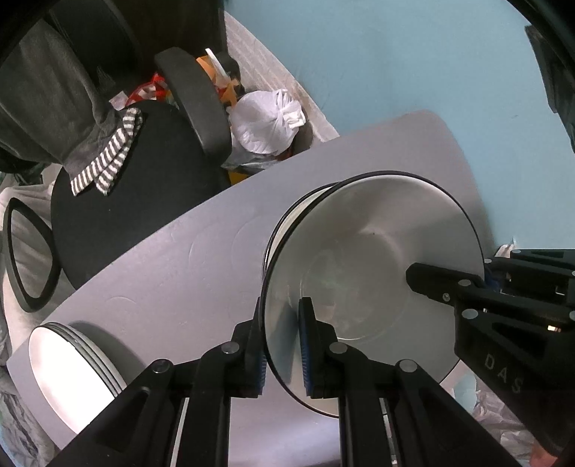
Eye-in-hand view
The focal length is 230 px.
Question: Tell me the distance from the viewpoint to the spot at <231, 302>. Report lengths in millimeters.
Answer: Around 187 millimeters.

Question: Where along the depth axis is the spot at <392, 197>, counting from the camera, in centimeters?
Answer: Around 9.9 centimeters.

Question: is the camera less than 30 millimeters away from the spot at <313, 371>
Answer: No.

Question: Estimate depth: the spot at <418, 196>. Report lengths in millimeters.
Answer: Around 92 millimeters.

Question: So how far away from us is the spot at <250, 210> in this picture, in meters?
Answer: Around 0.194 meters.

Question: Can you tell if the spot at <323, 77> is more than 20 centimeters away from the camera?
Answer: Yes.

